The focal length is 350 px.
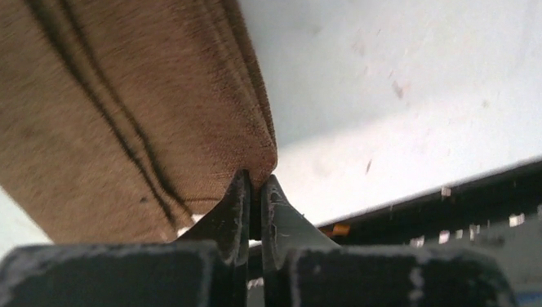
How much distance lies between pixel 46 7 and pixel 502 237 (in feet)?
0.768

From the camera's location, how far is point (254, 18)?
0.437ft

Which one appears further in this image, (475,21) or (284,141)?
(284,141)

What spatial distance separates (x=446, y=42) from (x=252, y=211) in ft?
0.318

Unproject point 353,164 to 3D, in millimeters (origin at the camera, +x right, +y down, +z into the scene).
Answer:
(39, 5, 166)

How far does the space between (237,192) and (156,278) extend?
0.284 ft

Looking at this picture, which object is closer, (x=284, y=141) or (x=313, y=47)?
(x=313, y=47)

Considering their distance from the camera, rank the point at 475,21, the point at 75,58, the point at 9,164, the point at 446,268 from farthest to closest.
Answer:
the point at 9,164 → the point at 75,58 → the point at 475,21 → the point at 446,268

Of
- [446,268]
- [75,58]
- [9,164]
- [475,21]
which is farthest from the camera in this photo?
[9,164]

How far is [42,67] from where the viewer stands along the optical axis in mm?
149

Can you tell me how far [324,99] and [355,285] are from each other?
0.403ft

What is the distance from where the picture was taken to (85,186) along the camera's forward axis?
182 mm

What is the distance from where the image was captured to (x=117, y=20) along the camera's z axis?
0.138 meters

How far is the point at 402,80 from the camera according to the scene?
5.58 inches

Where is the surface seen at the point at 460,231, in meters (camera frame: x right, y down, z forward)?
(0.096, 0.039, 0.180)

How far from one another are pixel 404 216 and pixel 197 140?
11.3cm

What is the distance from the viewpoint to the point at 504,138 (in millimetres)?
151

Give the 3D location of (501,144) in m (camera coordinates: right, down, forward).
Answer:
(0.100, -0.004, 0.153)

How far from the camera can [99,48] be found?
5.75 inches

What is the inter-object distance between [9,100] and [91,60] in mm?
48

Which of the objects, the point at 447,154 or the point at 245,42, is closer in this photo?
the point at 245,42

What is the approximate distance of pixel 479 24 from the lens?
12.7 cm

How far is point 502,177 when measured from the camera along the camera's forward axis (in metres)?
0.166
